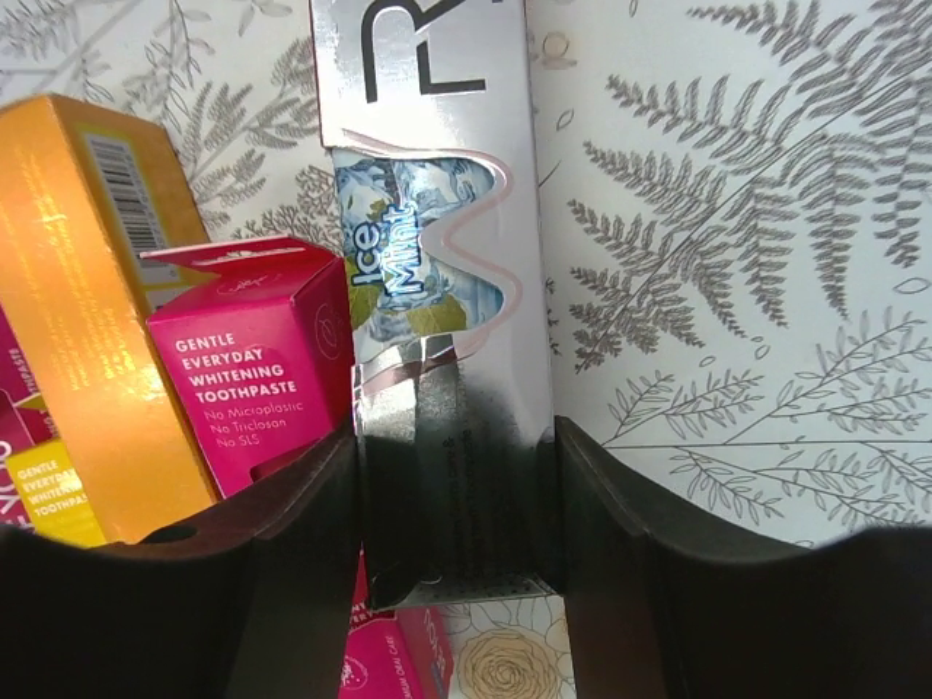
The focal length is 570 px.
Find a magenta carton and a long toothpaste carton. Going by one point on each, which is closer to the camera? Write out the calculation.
Magenta carton: pixel (254, 363), depth ≈ 15.0 cm
Long toothpaste carton: pixel (437, 220), depth ≈ 12.6 cm
Depths: 12.6 < 15.0
Answer: long toothpaste carton
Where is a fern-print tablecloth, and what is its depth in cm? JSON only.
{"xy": [727, 291], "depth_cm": 17.8}
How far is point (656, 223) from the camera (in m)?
0.177
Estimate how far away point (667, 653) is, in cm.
6.2
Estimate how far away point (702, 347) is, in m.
0.182
